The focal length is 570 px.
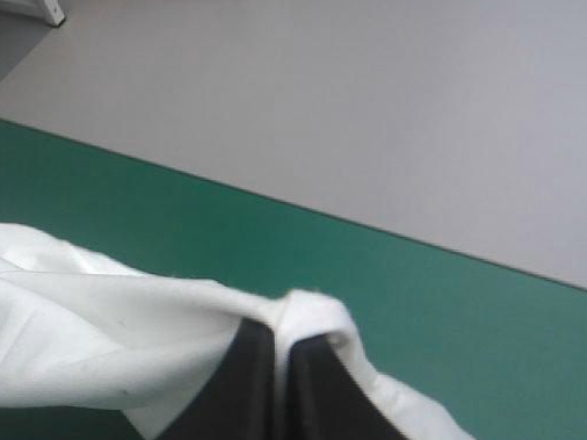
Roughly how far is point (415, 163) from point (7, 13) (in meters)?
1.80

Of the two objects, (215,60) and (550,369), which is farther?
(215,60)

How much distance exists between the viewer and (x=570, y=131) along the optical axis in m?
1.47

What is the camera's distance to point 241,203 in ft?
1.63

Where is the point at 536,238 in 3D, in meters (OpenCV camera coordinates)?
(0.530, 0.040, 1.282)

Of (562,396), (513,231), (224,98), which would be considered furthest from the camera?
(224,98)

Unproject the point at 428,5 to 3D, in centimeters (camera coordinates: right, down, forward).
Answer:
(43.9, -70.0, 187.6)

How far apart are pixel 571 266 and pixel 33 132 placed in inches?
42.29

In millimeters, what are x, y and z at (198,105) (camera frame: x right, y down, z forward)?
(-297, -361, 1780)

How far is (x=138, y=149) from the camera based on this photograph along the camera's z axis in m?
1.68

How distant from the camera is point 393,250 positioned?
0.45 metres

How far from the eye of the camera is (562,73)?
1.59 metres

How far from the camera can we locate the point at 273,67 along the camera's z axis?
183.7 cm

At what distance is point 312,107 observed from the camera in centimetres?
168.8

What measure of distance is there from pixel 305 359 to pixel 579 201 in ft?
4.57

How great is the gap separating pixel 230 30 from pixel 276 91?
407 millimetres

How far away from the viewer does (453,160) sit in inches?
57.74

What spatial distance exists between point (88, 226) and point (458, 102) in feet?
4.26

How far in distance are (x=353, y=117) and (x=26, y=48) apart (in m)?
1.33

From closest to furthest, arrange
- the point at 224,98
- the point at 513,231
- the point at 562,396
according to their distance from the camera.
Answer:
the point at 562,396, the point at 513,231, the point at 224,98

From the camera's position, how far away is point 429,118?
1.57m

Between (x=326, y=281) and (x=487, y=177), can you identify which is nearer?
(x=326, y=281)
